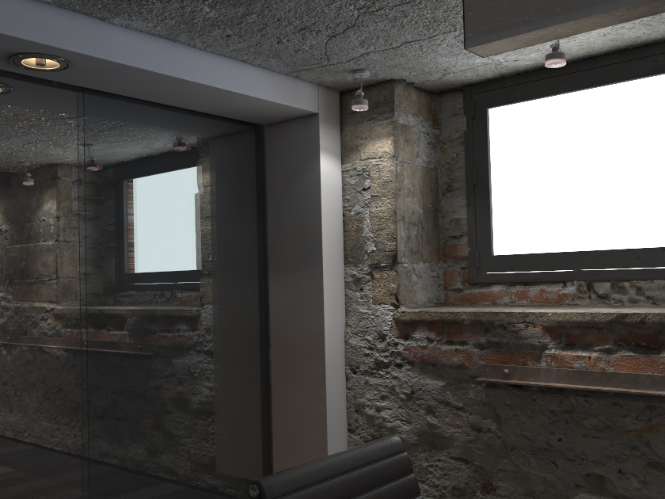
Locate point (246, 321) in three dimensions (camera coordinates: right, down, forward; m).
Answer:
(-0.42, 0.35, 3.45)

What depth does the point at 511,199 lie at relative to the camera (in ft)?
10.8

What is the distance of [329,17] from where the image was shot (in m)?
2.52

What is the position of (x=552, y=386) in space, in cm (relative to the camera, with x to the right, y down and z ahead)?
(84, 53, 268)

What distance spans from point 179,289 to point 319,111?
3.50ft

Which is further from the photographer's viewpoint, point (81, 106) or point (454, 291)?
point (454, 291)

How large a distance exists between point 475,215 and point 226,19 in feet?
5.03

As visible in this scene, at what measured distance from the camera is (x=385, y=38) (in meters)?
2.74

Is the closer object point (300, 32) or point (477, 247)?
point (300, 32)

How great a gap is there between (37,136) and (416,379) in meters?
1.87

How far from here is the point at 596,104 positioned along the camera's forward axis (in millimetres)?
3047

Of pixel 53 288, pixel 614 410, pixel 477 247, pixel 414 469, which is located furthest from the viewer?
pixel 477 247

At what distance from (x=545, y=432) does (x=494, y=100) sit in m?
1.54

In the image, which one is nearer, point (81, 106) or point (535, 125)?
point (81, 106)

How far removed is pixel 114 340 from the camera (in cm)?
289

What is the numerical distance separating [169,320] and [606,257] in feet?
6.27

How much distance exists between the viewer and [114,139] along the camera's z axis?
2944 mm

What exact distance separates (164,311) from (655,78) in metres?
2.30

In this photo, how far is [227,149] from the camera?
11.2 feet

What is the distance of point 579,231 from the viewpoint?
10.1 ft

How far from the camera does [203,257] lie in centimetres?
327

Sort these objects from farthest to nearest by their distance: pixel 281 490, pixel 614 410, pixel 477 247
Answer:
pixel 477 247
pixel 614 410
pixel 281 490

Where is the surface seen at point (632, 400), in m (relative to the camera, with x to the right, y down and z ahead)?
(1.09, 0.55, 2.53)
